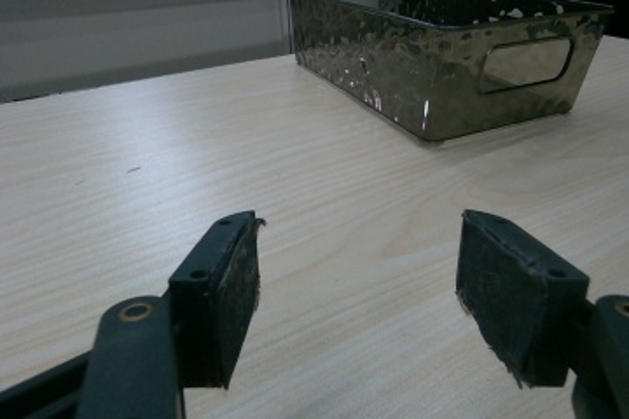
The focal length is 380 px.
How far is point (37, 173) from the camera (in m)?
0.25
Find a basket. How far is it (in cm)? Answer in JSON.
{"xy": [446, 79], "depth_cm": 24.9}
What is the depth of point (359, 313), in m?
0.16
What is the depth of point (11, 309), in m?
0.16
